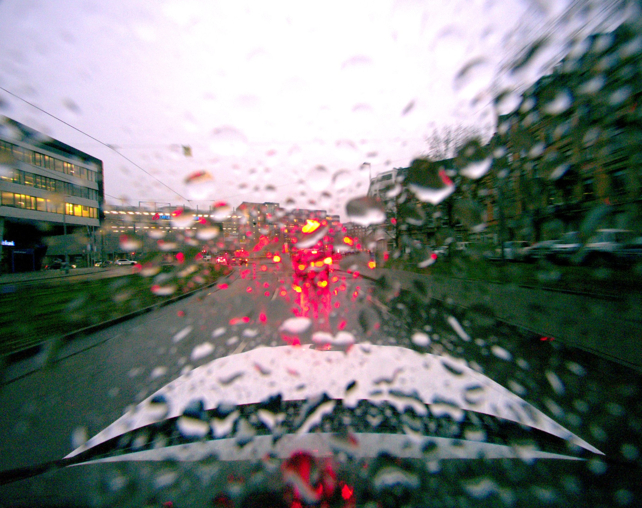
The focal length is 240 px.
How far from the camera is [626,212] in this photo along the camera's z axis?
20.2m

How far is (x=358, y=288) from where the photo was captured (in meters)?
10.6

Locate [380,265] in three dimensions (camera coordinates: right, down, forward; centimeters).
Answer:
(492, 117, 2163)

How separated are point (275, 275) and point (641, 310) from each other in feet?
149

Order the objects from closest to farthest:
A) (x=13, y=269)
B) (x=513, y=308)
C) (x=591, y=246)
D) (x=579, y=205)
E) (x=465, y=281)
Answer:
(x=513, y=308), (x=465, y=281), (x=591, y=246), (x=579, y=205), (x=13, y=269)

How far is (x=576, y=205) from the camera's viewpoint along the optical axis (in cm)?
2393

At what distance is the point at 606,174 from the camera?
845 inches

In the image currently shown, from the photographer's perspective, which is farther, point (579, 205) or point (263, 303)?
point (579, 205)

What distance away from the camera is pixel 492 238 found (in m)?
38.1

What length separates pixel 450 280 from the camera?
10.4 m

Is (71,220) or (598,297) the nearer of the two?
(598,297)

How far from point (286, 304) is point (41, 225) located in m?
61.9

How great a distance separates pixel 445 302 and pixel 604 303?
10.2 feet

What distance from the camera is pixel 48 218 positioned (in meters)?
40.4

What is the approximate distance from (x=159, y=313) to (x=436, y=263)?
18139 mm

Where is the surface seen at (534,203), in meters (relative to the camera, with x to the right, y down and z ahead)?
(25.68, -5.94, 29.56)

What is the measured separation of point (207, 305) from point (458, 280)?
31.7ft

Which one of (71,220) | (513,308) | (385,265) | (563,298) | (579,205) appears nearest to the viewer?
(513,308)

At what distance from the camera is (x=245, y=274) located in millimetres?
66933

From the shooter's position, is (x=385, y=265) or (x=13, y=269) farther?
(x=13, y=269)

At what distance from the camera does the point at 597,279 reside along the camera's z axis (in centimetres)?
713

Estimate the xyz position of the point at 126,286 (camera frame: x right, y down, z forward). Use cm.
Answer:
(-1061, 178, 1283)

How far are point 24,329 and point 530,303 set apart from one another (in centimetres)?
1107
